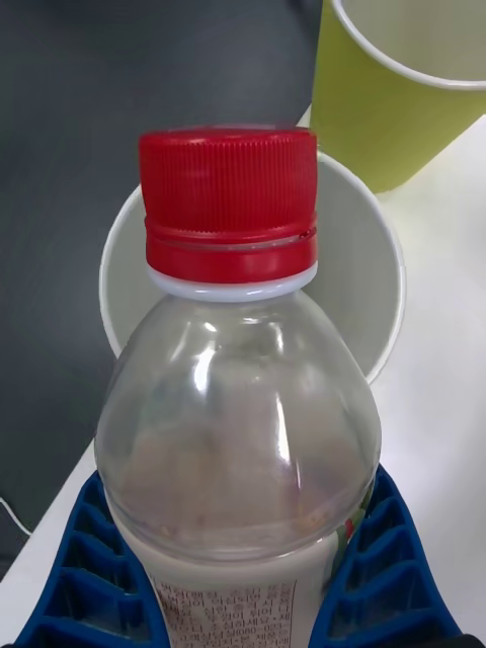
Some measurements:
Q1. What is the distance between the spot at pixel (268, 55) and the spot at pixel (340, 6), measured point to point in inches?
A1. 51.6

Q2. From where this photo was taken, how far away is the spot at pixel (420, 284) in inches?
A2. 20.0

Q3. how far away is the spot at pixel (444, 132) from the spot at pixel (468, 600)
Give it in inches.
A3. 20.1

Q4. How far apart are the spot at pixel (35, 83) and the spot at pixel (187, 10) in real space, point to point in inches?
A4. 23.7

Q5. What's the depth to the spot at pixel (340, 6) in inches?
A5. 11.6

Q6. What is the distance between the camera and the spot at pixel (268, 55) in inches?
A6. 54.8

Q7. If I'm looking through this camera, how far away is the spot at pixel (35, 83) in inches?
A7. 54.4

